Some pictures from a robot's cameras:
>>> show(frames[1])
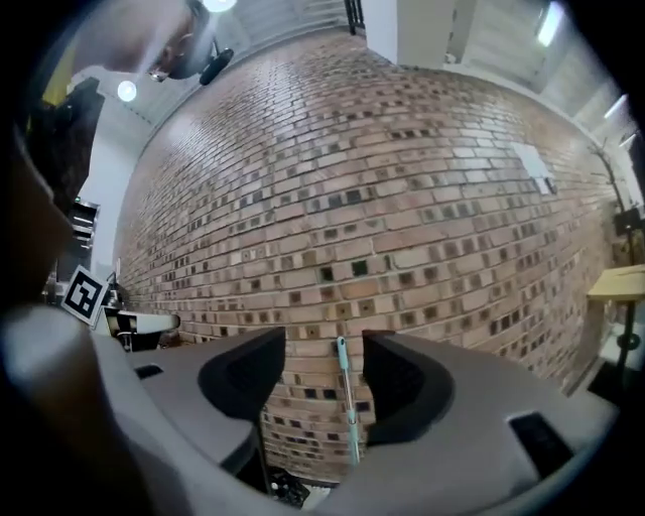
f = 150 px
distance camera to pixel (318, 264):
487 millimetres.
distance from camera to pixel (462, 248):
385 millimetres.
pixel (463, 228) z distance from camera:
391 millimetres.
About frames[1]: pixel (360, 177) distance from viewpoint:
494 millimetres.
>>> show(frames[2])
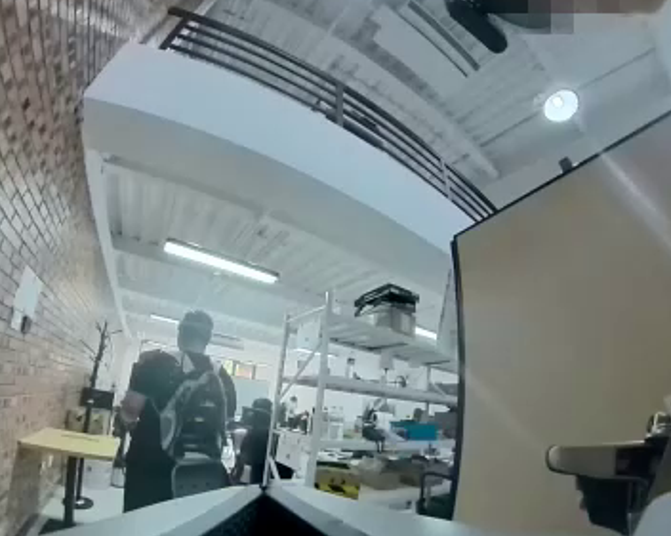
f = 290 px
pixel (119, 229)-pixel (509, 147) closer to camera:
Pixel (119, 229).
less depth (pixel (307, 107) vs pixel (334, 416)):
Pixel (334, 416).
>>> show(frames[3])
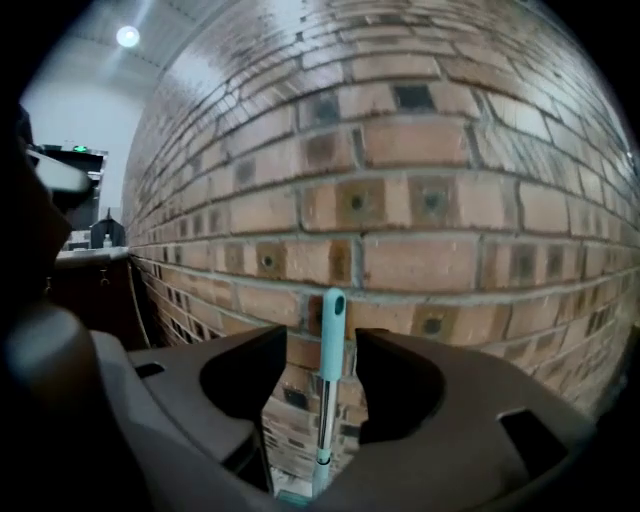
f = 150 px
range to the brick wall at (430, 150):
111 millimetres.
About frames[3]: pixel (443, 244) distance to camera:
118 millimetres.
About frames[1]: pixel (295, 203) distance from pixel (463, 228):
587 millimetres.
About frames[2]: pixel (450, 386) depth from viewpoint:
3214 millimetres.
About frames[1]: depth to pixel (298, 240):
513 millimetres.
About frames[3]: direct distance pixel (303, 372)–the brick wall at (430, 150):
314 millimetres.
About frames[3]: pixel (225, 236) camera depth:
210 millimetres.
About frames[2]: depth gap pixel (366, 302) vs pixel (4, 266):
1775 millimetres.
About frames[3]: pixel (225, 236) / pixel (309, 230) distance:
143 millimetres.
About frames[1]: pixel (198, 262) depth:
634 millimetres.
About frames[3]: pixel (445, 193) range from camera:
112 millimetres.
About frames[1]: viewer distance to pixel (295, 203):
539 millimetres.
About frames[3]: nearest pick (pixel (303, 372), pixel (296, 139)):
Pixel (296, 139).
